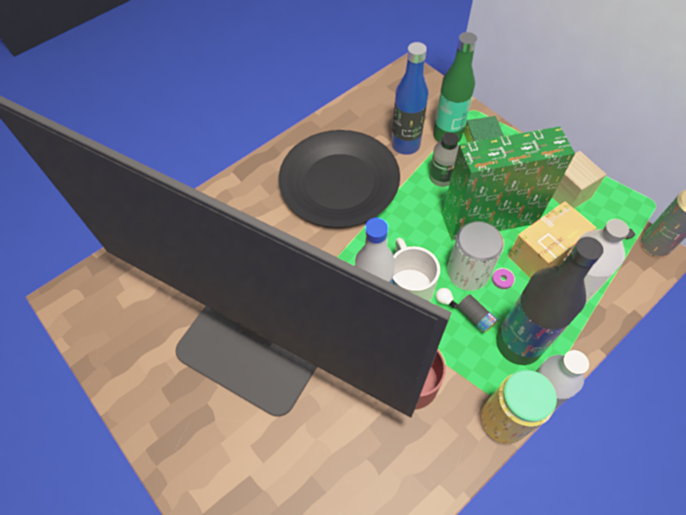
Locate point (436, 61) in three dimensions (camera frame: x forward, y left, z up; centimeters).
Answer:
(239.8, -42.2, 88.1)

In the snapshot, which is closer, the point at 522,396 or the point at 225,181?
the point at 522,396

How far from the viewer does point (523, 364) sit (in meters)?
0.841

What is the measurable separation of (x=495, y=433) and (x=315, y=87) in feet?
6.183

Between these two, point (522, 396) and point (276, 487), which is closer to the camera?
point (522, 396)

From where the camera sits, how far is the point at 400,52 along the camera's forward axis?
243.1 cm

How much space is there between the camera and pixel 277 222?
3.266ft

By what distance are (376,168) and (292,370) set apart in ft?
1.413

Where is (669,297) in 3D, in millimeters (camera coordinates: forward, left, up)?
(1799, -1101, -134)

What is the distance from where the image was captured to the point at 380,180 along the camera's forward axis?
1029mm

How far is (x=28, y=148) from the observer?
65.1 centimetres

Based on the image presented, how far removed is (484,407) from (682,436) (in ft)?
3.778

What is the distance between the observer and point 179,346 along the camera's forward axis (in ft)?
2.846

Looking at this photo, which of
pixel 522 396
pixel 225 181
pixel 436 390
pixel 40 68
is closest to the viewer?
pixel 522 396

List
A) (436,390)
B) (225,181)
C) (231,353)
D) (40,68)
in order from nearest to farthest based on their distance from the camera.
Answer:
(436,390)
(231,353)
(225,181)
(40,68)

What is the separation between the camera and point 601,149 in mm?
1247

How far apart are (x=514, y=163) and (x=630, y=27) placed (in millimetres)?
475

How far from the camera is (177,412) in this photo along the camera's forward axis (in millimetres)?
824

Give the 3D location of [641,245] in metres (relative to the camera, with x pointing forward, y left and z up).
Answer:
(0.950, -0.532, 0.022)

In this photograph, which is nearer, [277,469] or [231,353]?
[277,469]

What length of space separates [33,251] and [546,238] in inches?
71.30

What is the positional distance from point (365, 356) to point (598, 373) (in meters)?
1.330

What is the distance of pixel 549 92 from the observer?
126.6 centimetres
